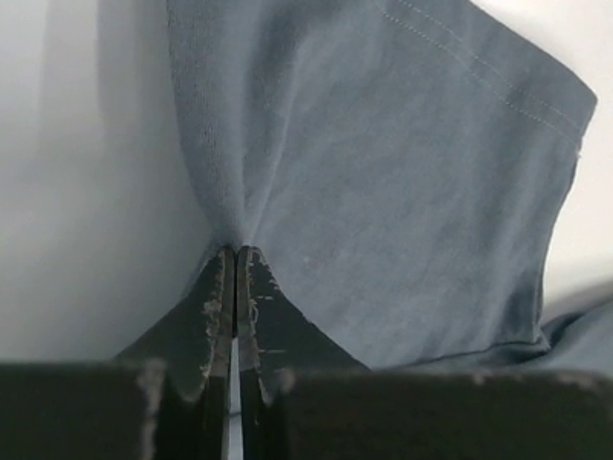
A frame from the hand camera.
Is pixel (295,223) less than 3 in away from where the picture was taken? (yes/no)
No.
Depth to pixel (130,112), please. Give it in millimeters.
166
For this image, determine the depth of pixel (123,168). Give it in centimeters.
16.8
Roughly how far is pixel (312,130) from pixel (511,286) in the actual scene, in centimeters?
11.3
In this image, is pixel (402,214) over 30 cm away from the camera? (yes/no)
No.
